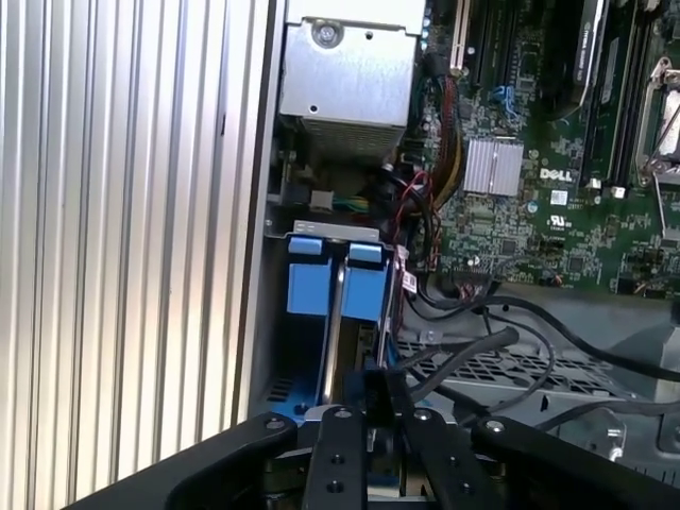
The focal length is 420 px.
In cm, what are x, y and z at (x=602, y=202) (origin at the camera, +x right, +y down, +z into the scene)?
(22.0, -4.9, 34.8)

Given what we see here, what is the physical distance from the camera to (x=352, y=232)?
0.217 meters

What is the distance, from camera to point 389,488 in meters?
0.097

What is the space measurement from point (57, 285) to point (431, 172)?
0.338 metres

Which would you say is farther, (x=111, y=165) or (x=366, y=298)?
(x=111, y=165)

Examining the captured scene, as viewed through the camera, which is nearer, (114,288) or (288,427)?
(288,427)

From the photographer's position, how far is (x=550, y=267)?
0.353 meters

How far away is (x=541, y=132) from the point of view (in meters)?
0.343

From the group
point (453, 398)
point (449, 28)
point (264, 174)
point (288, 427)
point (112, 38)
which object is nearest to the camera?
point (288, 427)

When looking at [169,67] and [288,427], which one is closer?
[288,427]

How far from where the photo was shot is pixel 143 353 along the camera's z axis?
0.376 m

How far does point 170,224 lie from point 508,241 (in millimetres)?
291

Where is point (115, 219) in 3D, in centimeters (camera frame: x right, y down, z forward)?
(-19.7, -3.6, 36.8)

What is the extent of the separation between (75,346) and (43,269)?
0.248ft

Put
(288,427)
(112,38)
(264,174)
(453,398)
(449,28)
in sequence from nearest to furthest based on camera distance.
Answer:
(288,427) < (264,174) < (453,398) < (449,28) < (112,38)

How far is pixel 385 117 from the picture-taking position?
20.3 cm

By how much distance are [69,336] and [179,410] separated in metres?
0.118

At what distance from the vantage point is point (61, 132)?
36.3 centimetres

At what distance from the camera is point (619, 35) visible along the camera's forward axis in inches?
12.55

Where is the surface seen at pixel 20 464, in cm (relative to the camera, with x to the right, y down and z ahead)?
(-29.2, 18.7, 38.2)

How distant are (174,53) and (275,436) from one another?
0.367m

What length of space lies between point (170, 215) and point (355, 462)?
1.092 ft

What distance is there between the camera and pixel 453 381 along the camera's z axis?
0.281m
